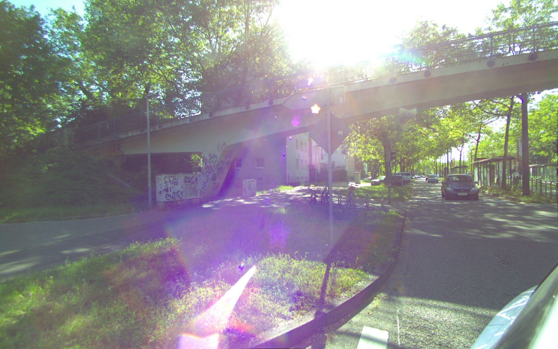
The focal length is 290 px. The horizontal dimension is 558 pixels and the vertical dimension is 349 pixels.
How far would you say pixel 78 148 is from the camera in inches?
641

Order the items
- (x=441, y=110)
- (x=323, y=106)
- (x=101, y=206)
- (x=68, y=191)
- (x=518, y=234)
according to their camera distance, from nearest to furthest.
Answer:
(x=323, y=106) < (x=518, y=234) < (x=101, y=206) < (x=68, y=191) < (x=441, y=110)

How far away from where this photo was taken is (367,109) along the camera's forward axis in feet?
43.7

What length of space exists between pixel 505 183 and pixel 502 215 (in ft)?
50.3

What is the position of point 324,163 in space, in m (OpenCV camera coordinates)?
(10.40, -1.65, 61.42)

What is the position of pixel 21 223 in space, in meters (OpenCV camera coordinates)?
(-7.70, 1.53, 8.74)

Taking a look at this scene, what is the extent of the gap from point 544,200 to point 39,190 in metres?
23.9

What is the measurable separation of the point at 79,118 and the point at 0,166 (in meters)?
9.03

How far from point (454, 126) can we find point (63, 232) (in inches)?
1583

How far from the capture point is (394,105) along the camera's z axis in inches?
521

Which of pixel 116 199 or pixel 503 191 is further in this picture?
pixel 503 191

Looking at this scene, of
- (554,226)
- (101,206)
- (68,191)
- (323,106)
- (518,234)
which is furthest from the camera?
(68,191)

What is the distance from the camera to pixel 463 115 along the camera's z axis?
3042 centimetres

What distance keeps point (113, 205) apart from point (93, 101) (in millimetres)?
17612

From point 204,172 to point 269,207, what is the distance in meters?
6.36

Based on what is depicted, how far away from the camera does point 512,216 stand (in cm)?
1021

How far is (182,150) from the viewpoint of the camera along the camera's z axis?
17.0 m

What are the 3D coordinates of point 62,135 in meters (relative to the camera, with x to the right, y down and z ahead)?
(-13.68, -2.19, 18.50)

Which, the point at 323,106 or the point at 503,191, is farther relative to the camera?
the point at 503,191

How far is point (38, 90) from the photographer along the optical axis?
1601 cm

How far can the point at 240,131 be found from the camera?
1571cm

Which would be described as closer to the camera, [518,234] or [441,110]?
[518,234]

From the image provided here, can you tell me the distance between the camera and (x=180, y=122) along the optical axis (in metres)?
15.6
